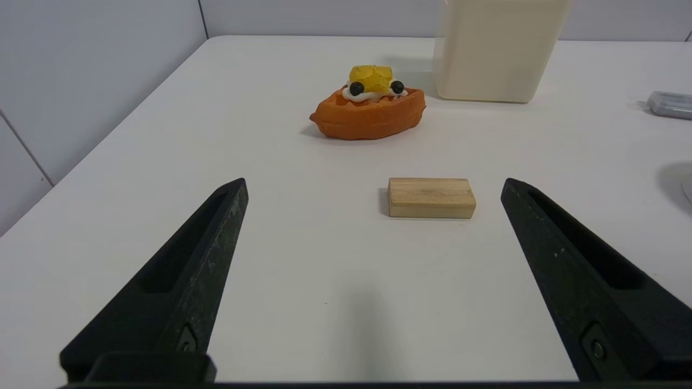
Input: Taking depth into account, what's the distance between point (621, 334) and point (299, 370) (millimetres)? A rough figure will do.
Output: Close to 150mm.
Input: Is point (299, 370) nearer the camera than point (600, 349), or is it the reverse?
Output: That would be point (600, 349).
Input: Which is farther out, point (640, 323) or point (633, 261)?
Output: Point (633, 261) is more distant.
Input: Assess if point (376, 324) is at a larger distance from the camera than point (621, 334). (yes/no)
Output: yes
